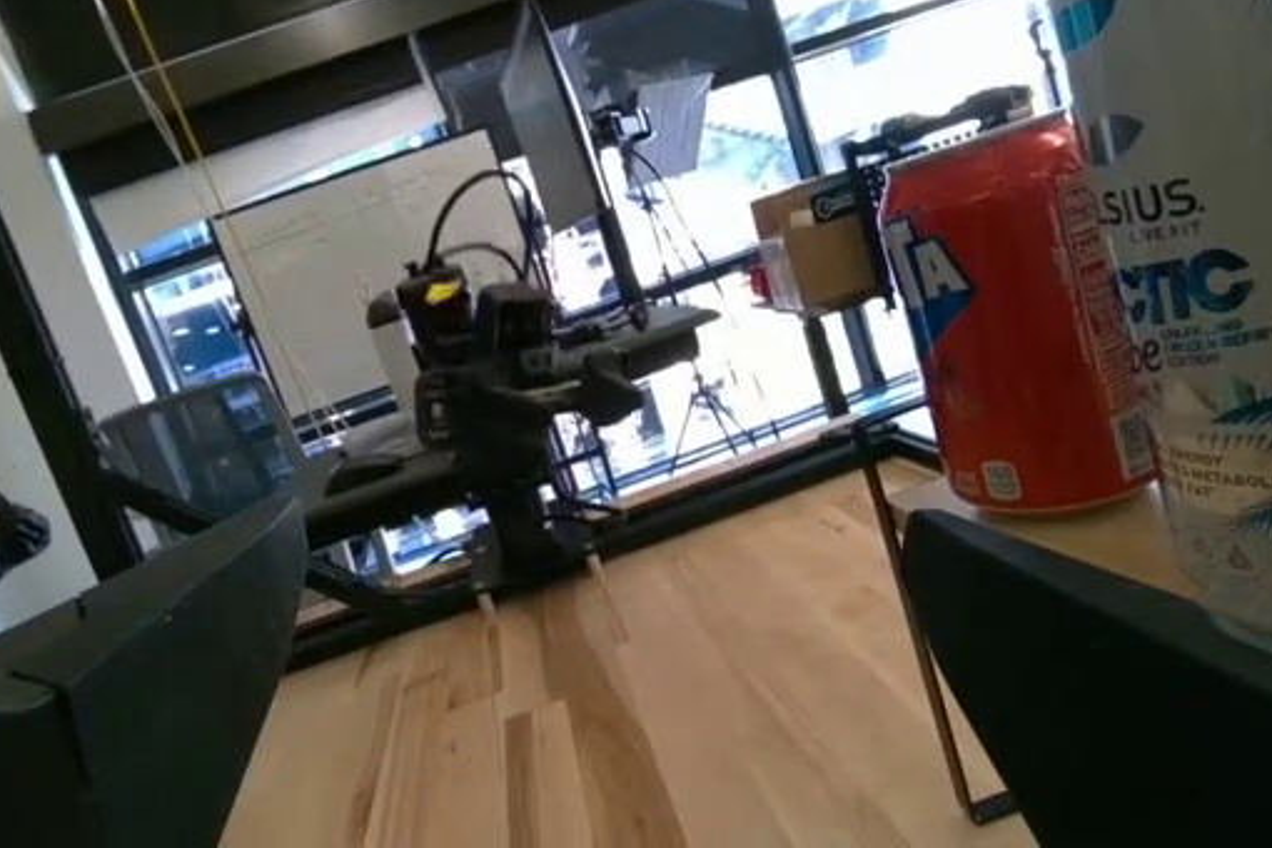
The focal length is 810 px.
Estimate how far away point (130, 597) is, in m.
0.07
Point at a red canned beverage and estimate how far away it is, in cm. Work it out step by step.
Position in the image: (988, 210)
Opposite edges: (968, 144), (1068, 510)
Apparent size = sqrt((1068 - 968)^2 + (510 - 144)^2) = 379 px
True size: about 11.7 cm
Depth = focal length * true size / apparent size = 810 * 11.7 / 379 = 25.0 cm
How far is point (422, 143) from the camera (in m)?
3.93
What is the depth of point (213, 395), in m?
3.13
